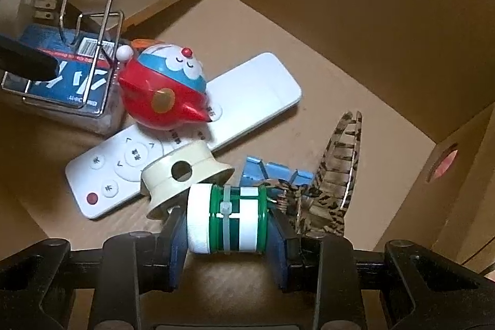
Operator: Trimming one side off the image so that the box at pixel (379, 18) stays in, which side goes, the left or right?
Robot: Left.
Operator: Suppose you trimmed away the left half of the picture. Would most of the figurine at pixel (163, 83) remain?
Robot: No.
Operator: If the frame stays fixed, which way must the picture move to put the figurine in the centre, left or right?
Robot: Right.
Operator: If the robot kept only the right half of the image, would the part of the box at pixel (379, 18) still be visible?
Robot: Yes.
